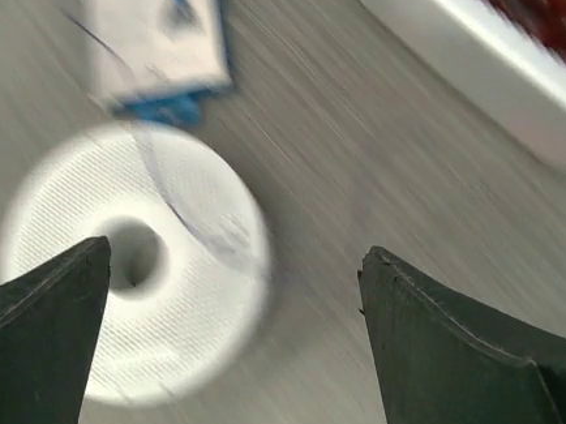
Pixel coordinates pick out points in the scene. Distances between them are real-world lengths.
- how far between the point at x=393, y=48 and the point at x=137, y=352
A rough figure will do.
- 32 cm
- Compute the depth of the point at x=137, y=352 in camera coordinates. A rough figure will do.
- 35 cm
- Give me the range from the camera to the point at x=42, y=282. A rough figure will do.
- 10 cm
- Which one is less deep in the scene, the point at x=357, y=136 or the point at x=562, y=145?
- the point at x=562, y=145
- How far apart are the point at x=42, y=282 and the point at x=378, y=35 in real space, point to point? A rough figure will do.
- 40 cm
